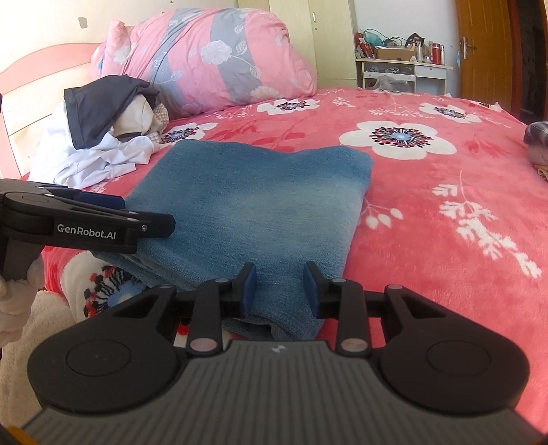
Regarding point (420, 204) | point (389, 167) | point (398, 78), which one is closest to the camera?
point (420, 204)

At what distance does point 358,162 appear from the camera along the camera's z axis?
0.891ft

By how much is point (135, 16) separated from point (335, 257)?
71.71 inches

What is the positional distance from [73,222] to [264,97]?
96.2cm

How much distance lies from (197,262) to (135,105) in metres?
0.712

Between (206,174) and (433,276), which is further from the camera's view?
(206,174)

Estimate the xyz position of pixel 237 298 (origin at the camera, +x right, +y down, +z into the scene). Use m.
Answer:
(-0.015, 0.032, 0.089)

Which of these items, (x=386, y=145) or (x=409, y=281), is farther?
(x=386, y=145)

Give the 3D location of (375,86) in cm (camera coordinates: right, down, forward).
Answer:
(76.7, -98.7, 176.2)

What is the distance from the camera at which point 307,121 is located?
634mm

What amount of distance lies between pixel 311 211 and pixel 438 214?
141 millimetres

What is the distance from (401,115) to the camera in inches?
24.66

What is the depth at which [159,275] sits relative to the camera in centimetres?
16.4

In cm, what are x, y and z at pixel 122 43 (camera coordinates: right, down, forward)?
(-65.2, -70.0, 75.1)

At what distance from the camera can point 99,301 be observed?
18.3 cm

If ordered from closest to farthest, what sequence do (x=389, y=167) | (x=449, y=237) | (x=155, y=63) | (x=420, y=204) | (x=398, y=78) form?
(x=449, y=237), (x=420, y=204), (x=389, y=167), (x=155, y=63), (x=398, y=78)

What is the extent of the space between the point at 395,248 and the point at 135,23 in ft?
5.935

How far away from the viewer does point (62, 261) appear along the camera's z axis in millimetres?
230

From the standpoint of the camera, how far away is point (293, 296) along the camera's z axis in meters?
0.132

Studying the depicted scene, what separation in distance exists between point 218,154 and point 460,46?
7.806 ft

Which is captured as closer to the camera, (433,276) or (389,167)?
(433,276)

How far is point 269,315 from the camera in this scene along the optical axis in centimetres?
12.4

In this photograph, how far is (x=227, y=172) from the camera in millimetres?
264
